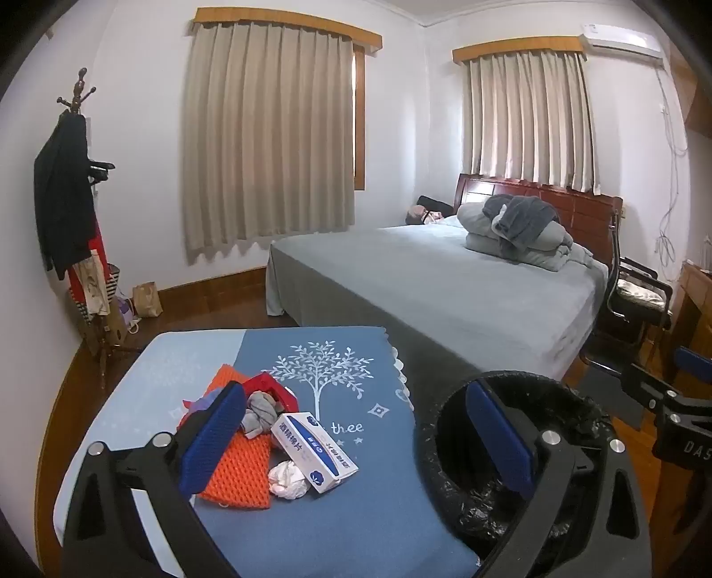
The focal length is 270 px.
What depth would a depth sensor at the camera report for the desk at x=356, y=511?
24.7 centimeters.
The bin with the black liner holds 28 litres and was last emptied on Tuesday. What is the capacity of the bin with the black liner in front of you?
The bin with the black liner holds 28 litres.
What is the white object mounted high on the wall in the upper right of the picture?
It is a wall-mounted air conditioner.
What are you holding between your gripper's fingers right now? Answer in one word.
Nothing
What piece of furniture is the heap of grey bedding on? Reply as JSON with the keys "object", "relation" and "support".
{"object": "heap of grey bedding", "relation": "on", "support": "bed"}
